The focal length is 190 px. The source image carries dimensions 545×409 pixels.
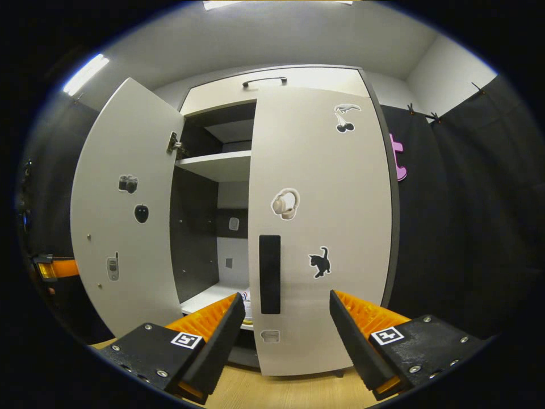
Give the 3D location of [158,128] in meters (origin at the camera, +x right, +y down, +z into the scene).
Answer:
(-0.294, -0.221, 0.355)

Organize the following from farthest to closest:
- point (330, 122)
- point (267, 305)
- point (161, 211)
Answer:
point (161, 211)
point (330, 122)
point (267, 305)

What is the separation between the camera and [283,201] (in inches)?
11.81

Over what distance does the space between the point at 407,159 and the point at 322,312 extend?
2.914ft

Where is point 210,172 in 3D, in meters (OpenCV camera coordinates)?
(-0.200, -0.117, 0.551)

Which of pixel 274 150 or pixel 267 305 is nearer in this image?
pixel 267 305

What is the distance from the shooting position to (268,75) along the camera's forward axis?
425 millimetres

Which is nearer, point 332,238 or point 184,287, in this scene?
point 332,238

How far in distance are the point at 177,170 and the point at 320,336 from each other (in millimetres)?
585

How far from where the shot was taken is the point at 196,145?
0.533m

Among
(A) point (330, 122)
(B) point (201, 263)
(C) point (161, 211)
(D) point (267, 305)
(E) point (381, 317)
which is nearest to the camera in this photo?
(E) point (381, 317)

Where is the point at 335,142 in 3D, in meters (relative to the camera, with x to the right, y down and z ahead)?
(0.115, -0.130, 0.303)

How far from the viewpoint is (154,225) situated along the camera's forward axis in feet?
1.206

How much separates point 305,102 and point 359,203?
258 mm

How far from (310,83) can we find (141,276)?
0.697 meters

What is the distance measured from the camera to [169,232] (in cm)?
42.2

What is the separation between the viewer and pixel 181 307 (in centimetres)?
40.3

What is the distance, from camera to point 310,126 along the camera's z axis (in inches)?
12.32

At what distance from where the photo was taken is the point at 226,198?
68.4 centimetres

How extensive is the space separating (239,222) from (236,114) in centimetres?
42.6

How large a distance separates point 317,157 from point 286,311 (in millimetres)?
320

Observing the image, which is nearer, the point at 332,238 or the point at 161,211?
the point at 332,238

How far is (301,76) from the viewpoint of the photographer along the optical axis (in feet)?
1.312
